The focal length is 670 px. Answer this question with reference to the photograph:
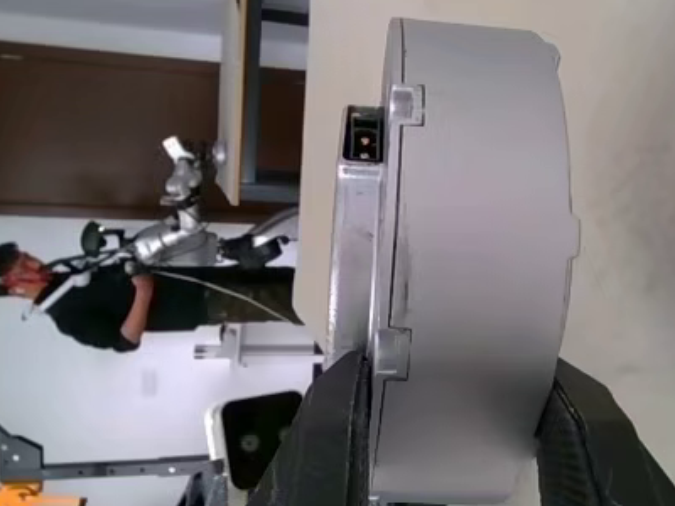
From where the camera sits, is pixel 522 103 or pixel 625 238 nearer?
pixel 522 103

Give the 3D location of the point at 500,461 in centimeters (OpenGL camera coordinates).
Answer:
(2.3, -2.9, -9.1)

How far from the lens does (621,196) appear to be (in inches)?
8.04

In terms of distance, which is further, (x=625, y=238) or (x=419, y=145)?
(x=625, y=238)

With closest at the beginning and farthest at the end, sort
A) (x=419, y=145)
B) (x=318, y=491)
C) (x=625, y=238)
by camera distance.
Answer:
(x=318, y=491)
(x=419, y=145)
(x=625, y=238)

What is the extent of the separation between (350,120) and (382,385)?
0.044 metres

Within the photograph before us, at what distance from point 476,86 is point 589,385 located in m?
0.044

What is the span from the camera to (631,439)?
0.244 feet

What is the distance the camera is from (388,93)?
0.324 feet

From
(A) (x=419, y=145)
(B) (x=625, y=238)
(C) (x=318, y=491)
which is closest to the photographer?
(C) (x=318, y=491)

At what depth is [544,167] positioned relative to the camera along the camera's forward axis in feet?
0.285

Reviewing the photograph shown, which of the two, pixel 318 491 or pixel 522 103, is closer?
pixel 318 491

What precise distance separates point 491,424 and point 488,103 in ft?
0.145

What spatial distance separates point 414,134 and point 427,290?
2.1 cm

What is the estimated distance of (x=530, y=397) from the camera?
0.283 feet

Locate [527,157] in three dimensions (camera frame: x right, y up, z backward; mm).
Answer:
(25, 13, -88)

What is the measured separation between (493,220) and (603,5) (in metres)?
0.164

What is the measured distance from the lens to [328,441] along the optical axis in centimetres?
7.3

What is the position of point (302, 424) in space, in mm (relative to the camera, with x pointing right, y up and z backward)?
(-4, -19, -76)

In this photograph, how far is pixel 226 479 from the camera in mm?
259

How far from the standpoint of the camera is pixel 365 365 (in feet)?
0.290

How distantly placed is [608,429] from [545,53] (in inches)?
2.21

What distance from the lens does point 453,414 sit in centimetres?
8.8
